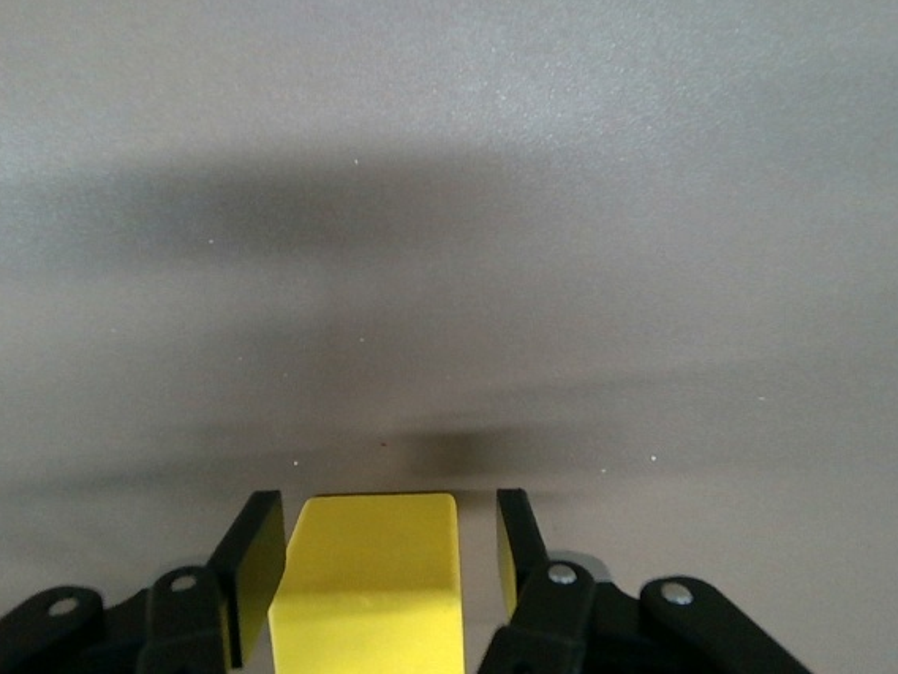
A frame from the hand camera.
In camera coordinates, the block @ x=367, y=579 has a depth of 6 inches.
